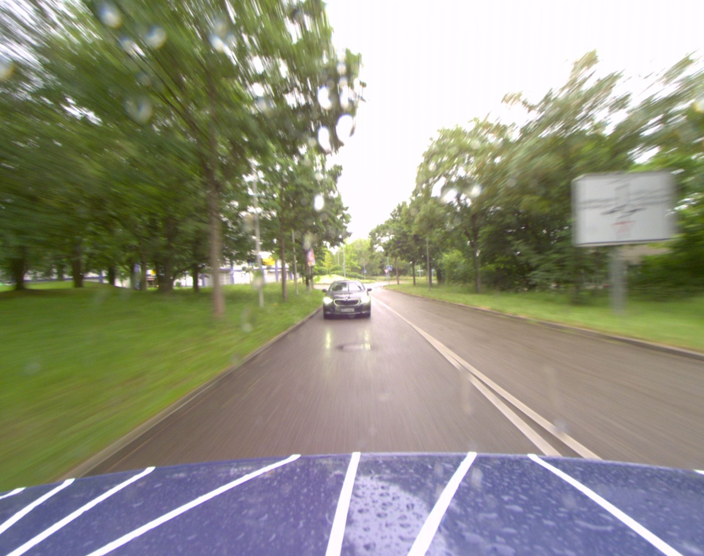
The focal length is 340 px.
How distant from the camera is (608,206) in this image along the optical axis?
9.64m

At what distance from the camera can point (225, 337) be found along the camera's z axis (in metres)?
9.01

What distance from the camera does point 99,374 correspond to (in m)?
5.39

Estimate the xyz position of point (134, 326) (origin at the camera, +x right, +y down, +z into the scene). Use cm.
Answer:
(-642, 143, 1020)

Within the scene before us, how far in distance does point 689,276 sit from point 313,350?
74.1 ft

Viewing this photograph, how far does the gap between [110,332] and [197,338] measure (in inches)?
74.5

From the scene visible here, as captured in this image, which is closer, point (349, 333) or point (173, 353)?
point (173, 353)

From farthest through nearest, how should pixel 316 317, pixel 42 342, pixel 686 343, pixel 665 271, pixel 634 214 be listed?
1. pixel 665 271
2. pixel 316 317
3. pixel 634 214
4. pixel 42 342
5. pixel 686 343

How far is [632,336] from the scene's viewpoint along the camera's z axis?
23.9ft

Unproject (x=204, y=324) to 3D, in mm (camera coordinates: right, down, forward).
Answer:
(-4015, 1280, 9387)

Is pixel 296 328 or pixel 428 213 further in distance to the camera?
pixel 428 213

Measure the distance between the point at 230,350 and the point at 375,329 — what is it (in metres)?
4.69

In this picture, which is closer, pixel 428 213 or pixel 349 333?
pixel 349 333

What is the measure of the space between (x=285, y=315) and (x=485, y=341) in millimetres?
8225

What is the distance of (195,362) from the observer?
21.8 ft

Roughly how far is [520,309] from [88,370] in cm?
1331

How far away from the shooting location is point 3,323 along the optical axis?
796cm

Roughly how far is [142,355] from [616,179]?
12616mm

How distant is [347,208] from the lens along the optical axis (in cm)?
3065

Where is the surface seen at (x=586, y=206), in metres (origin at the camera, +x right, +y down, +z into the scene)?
(6.71, -2.04, 9.71)

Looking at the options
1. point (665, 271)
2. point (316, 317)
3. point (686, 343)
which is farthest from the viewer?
point (665, 271)

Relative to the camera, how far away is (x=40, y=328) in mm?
8355

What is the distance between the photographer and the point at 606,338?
25.5 ft
